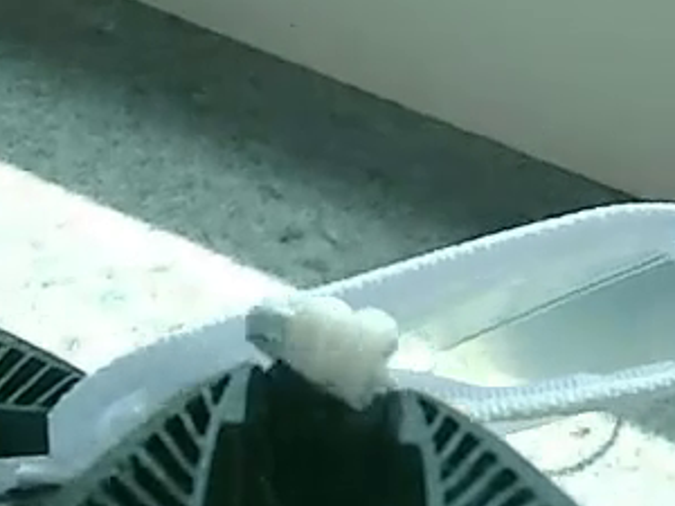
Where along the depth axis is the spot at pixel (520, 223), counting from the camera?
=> 19.7 in
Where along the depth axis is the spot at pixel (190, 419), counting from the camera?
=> 4.7 in
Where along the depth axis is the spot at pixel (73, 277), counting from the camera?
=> 15.9 in
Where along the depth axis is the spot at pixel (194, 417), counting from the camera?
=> 4.8 in
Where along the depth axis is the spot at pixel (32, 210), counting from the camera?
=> 16.9 in
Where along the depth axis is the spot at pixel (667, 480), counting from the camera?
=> 15.4 in
